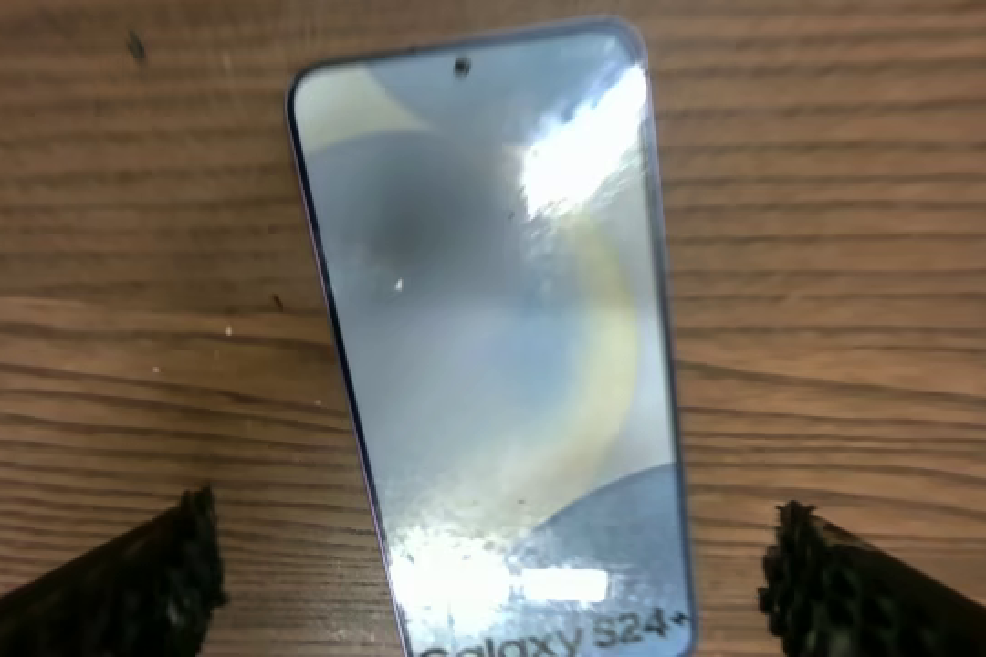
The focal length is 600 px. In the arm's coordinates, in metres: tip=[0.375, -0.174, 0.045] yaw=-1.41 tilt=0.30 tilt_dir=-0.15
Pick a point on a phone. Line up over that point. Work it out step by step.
Phone: at (503, 347)
Going straight down, the gripper lands at: (481, 441)
Gap right in the picture ≈ 0.006 m
Gap up in the picture ≈ 0.022 m
Picture right, in the arm's axes = (cos(yaw), sin(yaw)) = (cos(-1.41), sin(-1.41)) = (0.160, -0.987)
Picture up, in the arm's axes = (-sin(yaw), cos(yaw)) = (0.987, 0.160)
Move = gap right · picture right + gap up · picture up = 0.006 · (0.160, -0.987) + 0.022 · (0.987, 0.160) = (0.023, -0.002) m
Goal = tip + move = (0.375, -0.174) + (0.023, -0.002) = (0.398, -0.176) m
Length of the move = √(0.023² + (-0.002)²) = 0.023 m
Already lined up (within 0.02 m)? 0.023 ≥ 0.02, so no
